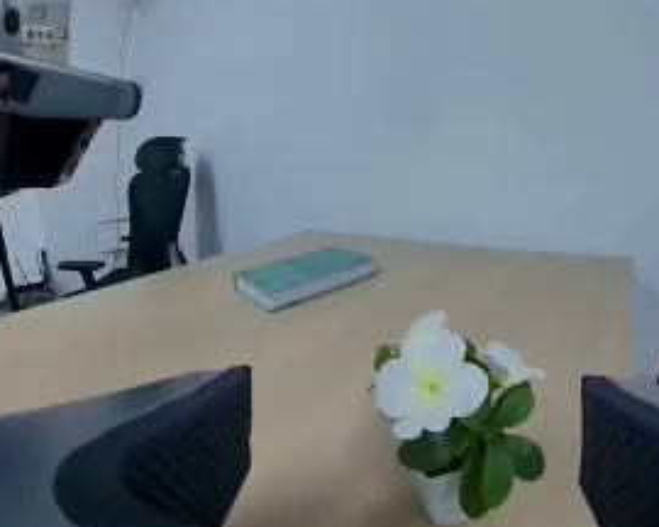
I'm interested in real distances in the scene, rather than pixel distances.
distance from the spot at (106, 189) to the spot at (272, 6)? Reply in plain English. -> About 176.7 centimeters.
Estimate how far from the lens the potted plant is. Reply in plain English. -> I'd estimate 19.3 centimeters.
